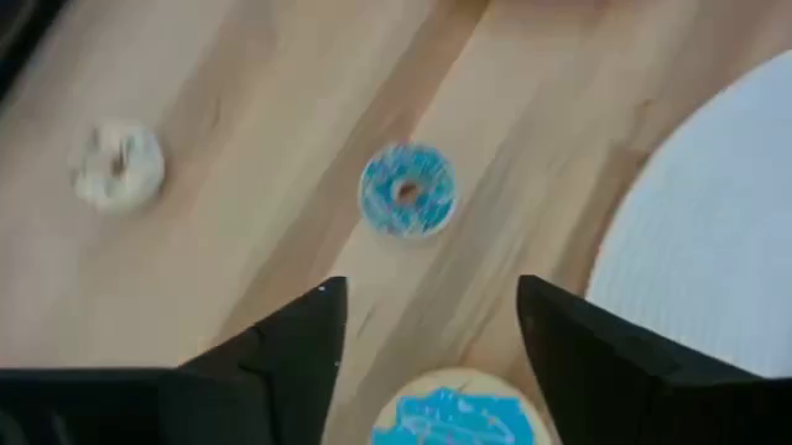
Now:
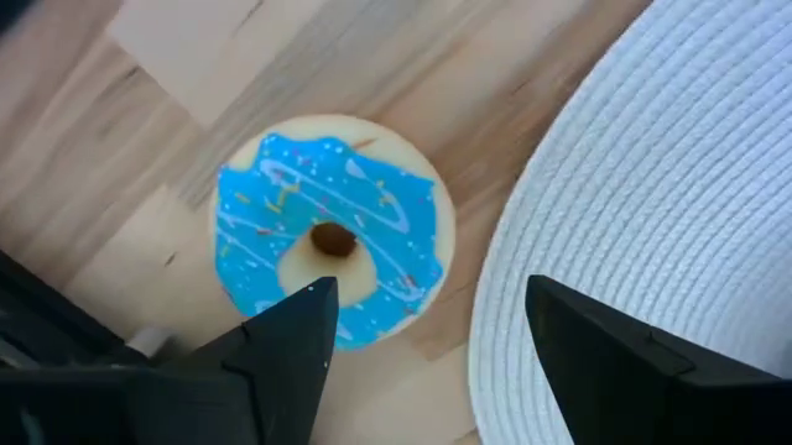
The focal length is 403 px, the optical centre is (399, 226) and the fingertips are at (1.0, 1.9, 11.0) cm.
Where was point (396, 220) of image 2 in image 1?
[503, 435]
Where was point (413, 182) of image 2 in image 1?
[505, 404]
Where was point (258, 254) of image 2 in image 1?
out of view
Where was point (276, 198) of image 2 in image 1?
[417, 444]
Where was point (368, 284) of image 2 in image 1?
out of view
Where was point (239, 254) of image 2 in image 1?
out of view
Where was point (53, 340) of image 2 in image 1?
out of view
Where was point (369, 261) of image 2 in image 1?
out of view
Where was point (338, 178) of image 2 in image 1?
[455, 415]
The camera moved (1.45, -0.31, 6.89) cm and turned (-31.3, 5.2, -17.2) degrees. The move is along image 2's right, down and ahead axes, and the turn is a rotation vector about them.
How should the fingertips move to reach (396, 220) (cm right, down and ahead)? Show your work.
Match in image 1: (503, 435)
Lens distortion: small
With the camera's turn undone = (503, 435) rotated by (31.3, -5.2, 17.2) degrees = (428, 213)
Parallax in x = 428 - 396 = 32 px
Pixels from centre = 428 - 399 = 29 px
Depth = (focal length * move right - pixels from centre * move ahead) / parallax = (403 * 1.45 - 29 * 6.89) / 32 = (584.35 - 199.81) / 32 = 384.54 / 32 = 12.0 cm
Right of the camera = (x - centre x) * depth / focal length = (396 - 399) * 12.0 / 403 = -0.1 cm
Down from the camera = (y - centre y) * depth / focal length = (220 - 226) * 12.0 / 403 = -0.2 cm
From the fingertips = (right, down, depth) - fingertips = (-0.1, -0.2, 12.0) - (1.0, 1.9, 11.0) = (-1.1, -2.1, 1.0) cm
Would closing now pinch that exact spot? no
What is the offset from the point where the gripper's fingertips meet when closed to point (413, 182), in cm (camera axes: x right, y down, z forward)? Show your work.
Match in image 1: (505, 404)
Lens distortion: small
With the camera's turn undone = (505, 404) rotated by (31.3, -5.2, 17.2) degrees = (439, 191)
Parallax in x = 439 - 413 = 26 px
Pixels from centre = 439 - 399 = 40 px
Depth = (focal length * move right - pixels from centre * move ahead) / parallax = (403 * 1.45 - 40 * 6.89) / 26 = (584.35 - 275.6) / 26 = 308.75 / 26 = 11.9 cm
Right of the camera = (x - centre x) * depth / focal length = (413 - 399) * 11.9 / 403 = 0.4 cm
Down from the camera = (y - centre y) * depth / focal length = (182 - 226) * 11.9 / 403 = -1.3 cm
From the fingertips = (right, down, depth) - fingertips = (0.4, -1.3, 11.9) - (1.0, 1.9, 11.0) = (-0.6, -3.2, 0.9) cm
Would closing now pinch that exact spot? no
